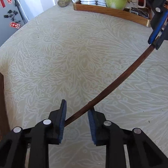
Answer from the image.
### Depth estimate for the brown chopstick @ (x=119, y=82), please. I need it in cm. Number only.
10.1

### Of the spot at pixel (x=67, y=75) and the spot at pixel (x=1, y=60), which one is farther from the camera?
spot at pixel (x=1, y=60)

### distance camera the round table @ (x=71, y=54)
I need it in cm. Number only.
19.5

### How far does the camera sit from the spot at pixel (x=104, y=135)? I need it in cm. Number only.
7.3

